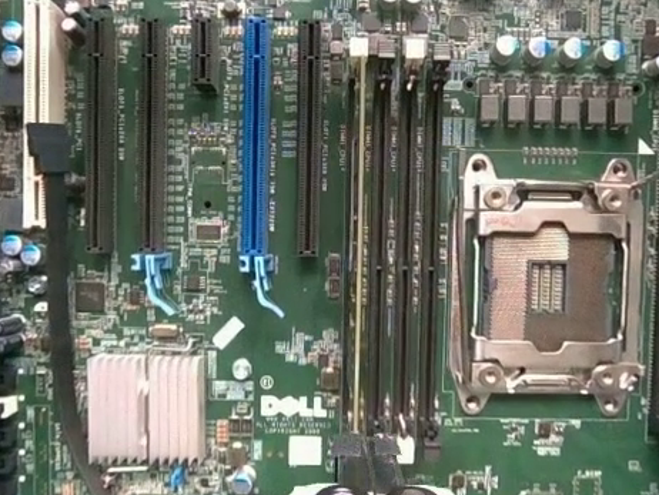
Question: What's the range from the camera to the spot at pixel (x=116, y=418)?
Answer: 8.5 inches

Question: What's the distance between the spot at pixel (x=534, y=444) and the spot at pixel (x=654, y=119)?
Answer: 5.5 inches

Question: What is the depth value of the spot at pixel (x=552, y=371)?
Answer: 8.7 inches

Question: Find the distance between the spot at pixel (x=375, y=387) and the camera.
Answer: 8.7 inches

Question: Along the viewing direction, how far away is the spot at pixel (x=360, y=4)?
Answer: 8.8 inches

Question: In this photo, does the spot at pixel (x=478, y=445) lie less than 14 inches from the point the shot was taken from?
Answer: yes

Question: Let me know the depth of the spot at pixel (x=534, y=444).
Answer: 8.9 inches

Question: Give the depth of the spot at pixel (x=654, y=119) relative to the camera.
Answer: 8.9 inches

